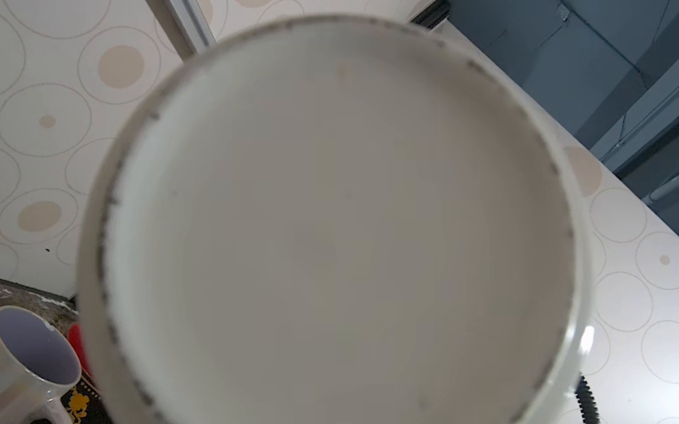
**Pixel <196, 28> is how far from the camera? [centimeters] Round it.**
Approximately 58 centimeters

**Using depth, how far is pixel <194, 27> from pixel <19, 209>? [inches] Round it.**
Approximately 13 inches

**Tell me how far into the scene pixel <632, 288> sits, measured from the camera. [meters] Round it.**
Approximately 0.76 meters

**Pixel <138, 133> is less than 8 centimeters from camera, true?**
Yes

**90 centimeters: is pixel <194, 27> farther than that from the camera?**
No

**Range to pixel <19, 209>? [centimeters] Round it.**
Approximately 61 centimeters

